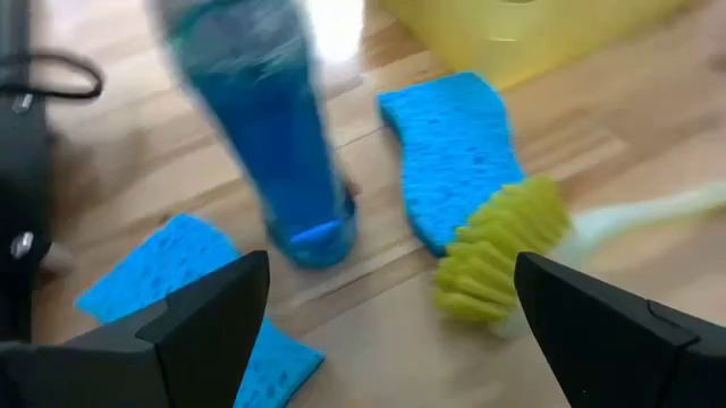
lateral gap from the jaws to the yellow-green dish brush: Right by 0.060 m.
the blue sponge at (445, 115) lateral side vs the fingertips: Right.
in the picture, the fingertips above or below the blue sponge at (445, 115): Below.
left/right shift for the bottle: Left by 0.042 m.
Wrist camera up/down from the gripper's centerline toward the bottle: Up.
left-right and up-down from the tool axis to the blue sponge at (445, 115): Right by 0.036 m, up by 0.033 m.
